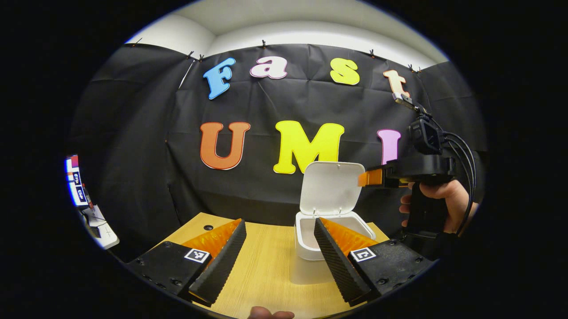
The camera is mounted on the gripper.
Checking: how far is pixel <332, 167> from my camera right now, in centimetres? Around 34.4 cm.
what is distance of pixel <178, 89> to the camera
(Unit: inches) Around 22.7 in.
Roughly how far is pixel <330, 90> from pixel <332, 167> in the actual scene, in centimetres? Around 52.3 cm.
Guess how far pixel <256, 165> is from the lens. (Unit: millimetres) Around 658 mm.
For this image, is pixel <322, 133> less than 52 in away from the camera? Yes.
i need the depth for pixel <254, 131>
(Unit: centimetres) Around 64.7 cm.
